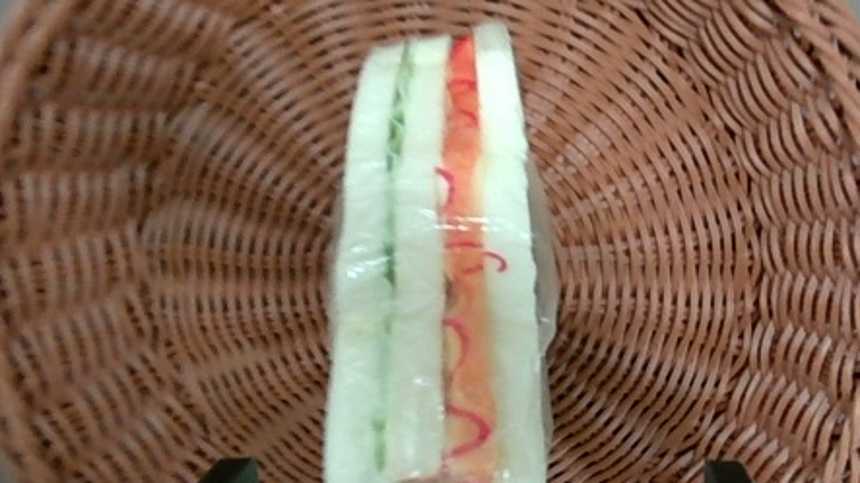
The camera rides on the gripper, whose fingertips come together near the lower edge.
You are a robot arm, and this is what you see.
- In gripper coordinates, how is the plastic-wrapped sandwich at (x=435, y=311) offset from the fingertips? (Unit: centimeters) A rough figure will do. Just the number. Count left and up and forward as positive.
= 1, 3, 2
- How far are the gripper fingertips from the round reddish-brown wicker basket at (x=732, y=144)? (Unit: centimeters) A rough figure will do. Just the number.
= 15
